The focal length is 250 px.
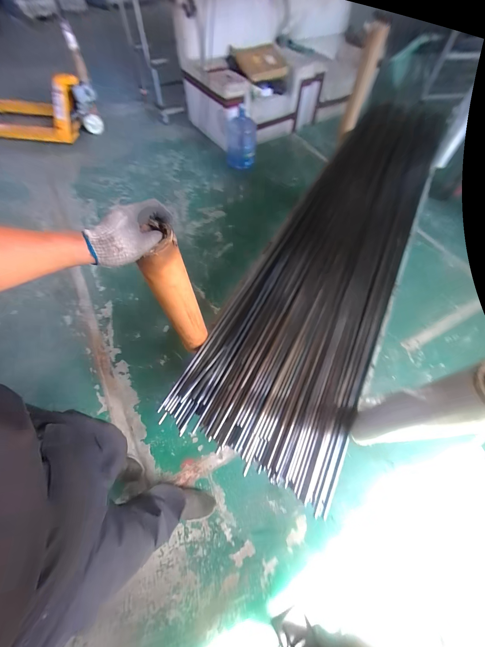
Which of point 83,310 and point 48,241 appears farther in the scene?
point 83,310

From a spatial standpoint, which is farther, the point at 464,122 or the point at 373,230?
the point at 464,122

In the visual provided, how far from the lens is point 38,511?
0.876ft

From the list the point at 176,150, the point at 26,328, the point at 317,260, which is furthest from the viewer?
the point at 176,150

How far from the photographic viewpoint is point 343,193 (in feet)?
3.979

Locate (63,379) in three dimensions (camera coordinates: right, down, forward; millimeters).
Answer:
(-990, 308, 1410)

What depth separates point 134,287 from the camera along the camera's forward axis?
169.3 cm

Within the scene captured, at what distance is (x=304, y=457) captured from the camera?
685 millimetres

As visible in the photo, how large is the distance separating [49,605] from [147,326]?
1347mm

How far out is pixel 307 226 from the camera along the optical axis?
1.138 m

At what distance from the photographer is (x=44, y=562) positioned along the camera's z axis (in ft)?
0.904

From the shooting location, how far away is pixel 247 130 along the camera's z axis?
2121mm

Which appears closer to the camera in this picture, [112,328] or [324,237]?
[324,237]

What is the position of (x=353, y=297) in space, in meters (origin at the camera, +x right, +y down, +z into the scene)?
(0.408, -0.095, 0.935)

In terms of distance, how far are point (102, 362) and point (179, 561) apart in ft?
3.302

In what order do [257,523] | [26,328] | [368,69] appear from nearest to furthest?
1. [257,523]
2. [368,69]
3. [26,328]

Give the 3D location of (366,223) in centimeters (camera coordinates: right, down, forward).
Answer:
(52.8, -42.8, 108.8)

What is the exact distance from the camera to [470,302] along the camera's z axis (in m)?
1.639

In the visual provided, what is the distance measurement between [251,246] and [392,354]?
3.984ft

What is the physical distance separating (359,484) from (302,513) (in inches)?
12.33

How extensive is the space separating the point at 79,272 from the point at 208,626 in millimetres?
1935

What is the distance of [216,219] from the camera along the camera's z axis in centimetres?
202.9

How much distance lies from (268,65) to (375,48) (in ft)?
3.865
